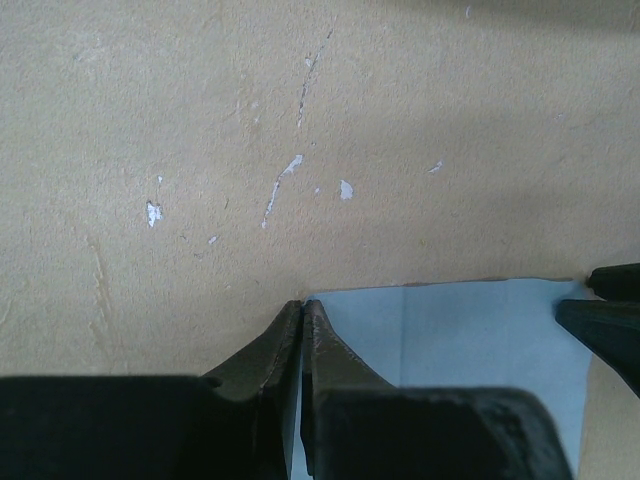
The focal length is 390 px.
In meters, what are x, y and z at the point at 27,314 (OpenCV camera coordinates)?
(-0.108, 0.026, 0.140)

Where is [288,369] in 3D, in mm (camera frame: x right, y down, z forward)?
(-8, 27, 84)

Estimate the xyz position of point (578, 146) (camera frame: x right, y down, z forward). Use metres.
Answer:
(0.105, -0.040, 0.159)

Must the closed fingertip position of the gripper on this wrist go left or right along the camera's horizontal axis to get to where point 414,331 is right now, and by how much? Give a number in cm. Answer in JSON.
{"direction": "right", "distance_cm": 4.5}

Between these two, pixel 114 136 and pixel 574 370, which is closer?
pixel 114 136

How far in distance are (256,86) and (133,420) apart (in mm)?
130

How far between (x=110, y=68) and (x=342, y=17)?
0.083m

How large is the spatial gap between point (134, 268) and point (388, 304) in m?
0.098

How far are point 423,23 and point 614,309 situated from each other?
124 millimetres

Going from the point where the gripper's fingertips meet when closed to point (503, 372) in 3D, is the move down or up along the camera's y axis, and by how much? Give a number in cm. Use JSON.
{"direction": "down", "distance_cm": 3.2}

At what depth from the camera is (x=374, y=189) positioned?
5.93 inches

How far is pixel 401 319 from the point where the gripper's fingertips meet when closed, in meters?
0.041

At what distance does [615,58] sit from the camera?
0.156 m

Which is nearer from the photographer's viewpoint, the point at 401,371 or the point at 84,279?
the point at 84,279

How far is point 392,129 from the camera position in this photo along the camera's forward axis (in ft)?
0.486

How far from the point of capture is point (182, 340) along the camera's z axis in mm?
149

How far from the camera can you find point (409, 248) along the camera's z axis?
0.156 m

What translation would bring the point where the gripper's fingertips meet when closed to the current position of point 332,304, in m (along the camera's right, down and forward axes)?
(0.011, -0.001, 0.006)

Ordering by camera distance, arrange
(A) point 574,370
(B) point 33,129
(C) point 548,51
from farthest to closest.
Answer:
(A) point 574,370, (C) point 548,51, (B) point 33,129

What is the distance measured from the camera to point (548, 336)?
0.170 meters

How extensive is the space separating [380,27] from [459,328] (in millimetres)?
123

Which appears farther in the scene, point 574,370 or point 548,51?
point 574,370

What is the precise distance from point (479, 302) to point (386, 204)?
2.29 inches

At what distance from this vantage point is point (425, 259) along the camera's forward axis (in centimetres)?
15.7

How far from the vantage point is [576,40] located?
0.153 meters

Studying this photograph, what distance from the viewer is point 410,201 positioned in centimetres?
15.3

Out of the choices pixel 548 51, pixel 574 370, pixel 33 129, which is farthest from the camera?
pixel 574 370
